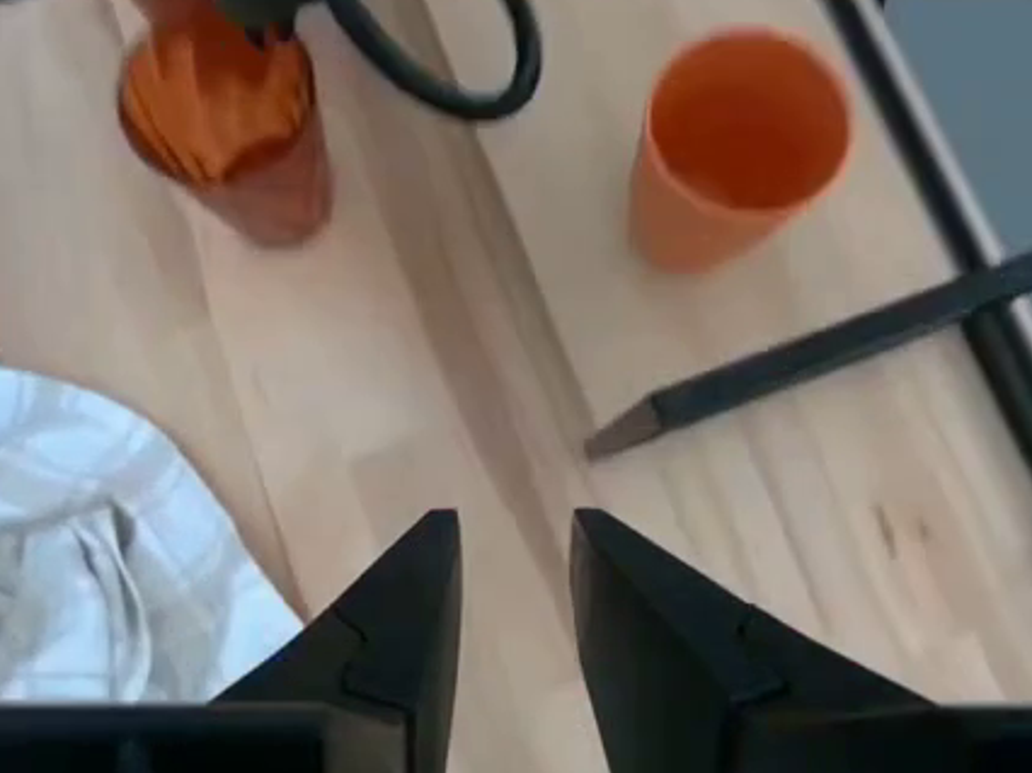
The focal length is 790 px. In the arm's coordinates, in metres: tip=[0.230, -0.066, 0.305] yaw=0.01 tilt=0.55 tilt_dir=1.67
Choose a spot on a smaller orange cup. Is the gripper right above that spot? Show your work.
Smaller orange cup: pixel (744, 129)
Going straight down, the gripper lands at: (505, 554)
Gap right in the picture: about 0.108 m
Gap up in the picture: about 0.184 m
Picture right, in the arm's axes = (cos(yaw), sin(yaw)) = (cos(0.01), sin(0.01)) = (1.000, 0.010)
Picture up, in the arm's axes = (-sin(yaw), cos(yaw)) = (-0.010, 1.000)
Move = gap right * picture right + gap up * picture up = 0.108 * (1.000, 0.010) + 0.184 * (-0.010, 1.000) = (0.106, 0.185) m
New position = tip + move = (0.230, -0.066) + (0.106, 0.185) = (0.336, 0.119) m
Length of the move = sqrt(0.106^2 + 0.185^2) = 0.213 m
Lined up (within 0.02 m)? 0.213 >= 0.02, so no
